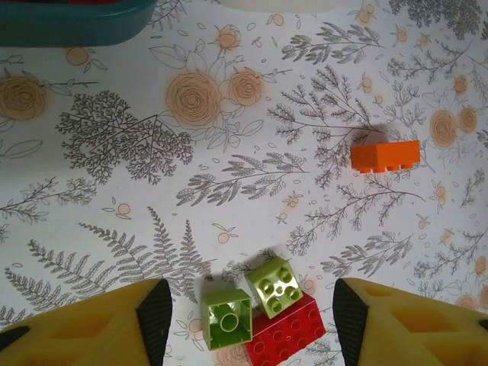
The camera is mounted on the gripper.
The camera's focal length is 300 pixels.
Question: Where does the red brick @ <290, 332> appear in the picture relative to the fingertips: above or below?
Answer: In the picture, the red brick @ <290, 332> is below the fingertips.

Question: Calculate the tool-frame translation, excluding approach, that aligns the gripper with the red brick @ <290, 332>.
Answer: Shift 1.2 in to the right and 5.0 in down.

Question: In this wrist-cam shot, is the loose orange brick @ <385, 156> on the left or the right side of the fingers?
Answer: Right, judging by the image.

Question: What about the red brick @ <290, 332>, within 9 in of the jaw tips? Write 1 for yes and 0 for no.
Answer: 1

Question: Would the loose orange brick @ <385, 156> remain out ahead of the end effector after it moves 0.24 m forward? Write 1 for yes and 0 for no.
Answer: 0

